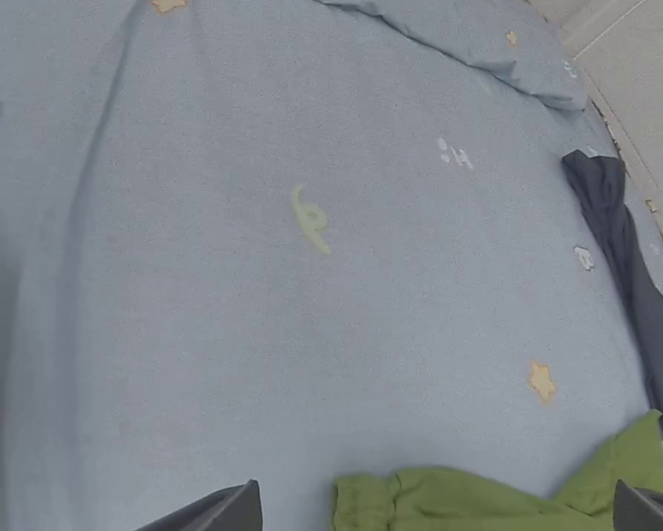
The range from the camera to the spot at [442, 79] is 0.467 metres.
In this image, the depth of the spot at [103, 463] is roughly 0.145 metres.
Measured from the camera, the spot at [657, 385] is 0.348 metres away.
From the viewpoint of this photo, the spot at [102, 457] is 0.146 metres away.
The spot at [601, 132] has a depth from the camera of 0.808 metres.
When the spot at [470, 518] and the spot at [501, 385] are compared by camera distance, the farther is the spot at [501, 385].
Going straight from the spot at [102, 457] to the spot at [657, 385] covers 0.538 metres.
